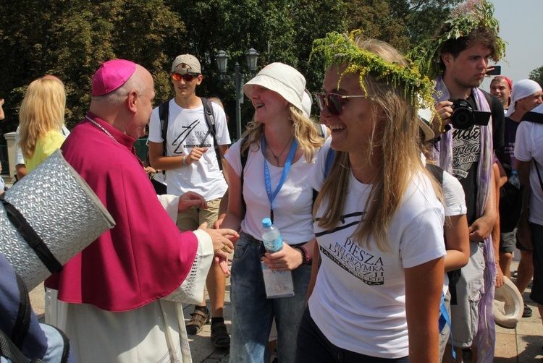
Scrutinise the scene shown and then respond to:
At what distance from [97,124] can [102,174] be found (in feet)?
0.98

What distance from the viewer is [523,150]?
427 cm

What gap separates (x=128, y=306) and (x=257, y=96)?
4.84 ft

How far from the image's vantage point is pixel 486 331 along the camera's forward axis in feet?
10.8

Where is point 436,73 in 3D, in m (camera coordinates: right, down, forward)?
(1.04, -0.68, 3.19)

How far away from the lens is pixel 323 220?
7.06ft

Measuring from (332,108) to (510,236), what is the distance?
3772mm

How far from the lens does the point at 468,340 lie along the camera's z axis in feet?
10.3

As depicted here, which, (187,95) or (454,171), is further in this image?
(187,95)

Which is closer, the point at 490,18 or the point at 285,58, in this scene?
the point at 490,18

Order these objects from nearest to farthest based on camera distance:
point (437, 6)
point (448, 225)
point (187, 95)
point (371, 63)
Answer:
1. point (371, 63)
2. point (448, 225)
3. point (187, 95)
4. point (437, 6)

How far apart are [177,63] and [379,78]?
367 cm

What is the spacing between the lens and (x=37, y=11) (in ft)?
79.3

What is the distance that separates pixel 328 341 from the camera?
7.07 feet

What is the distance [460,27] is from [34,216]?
2695mm

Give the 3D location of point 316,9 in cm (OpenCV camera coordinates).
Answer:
(270, -1042, 3061)

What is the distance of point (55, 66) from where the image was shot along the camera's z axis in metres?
24.0

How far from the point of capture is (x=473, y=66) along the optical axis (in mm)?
3008

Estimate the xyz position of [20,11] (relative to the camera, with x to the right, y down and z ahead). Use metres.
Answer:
(-12.04, -8.19, 24.25)

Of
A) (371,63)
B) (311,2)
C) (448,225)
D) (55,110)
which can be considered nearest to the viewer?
(371,63)

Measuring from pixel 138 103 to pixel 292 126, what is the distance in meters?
1.02

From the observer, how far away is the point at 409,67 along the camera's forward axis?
202 centimetres

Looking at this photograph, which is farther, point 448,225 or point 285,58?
point 285,58
